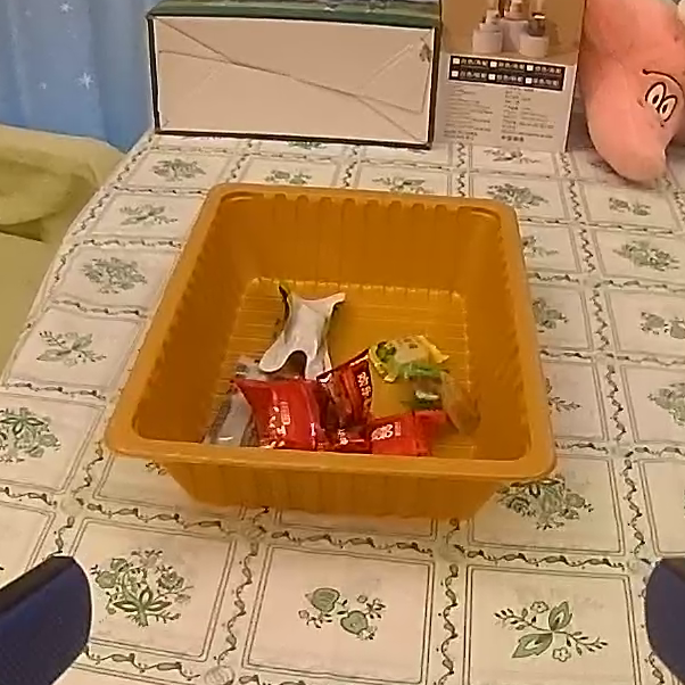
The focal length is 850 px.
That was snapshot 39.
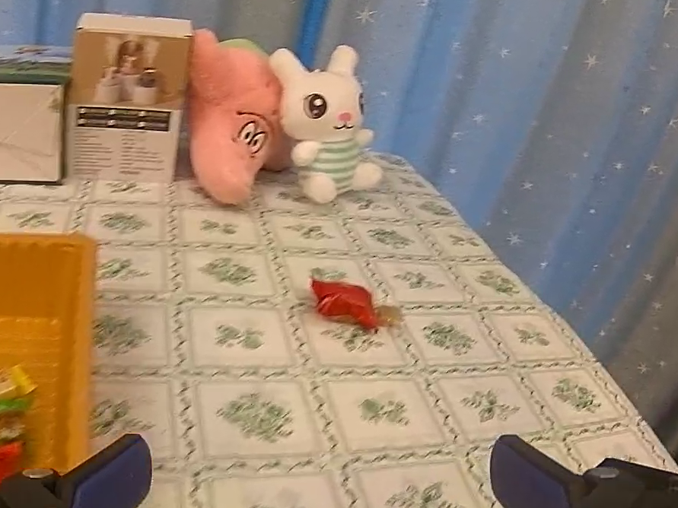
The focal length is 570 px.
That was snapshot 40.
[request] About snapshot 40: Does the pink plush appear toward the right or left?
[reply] left
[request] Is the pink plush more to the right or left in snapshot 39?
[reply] right
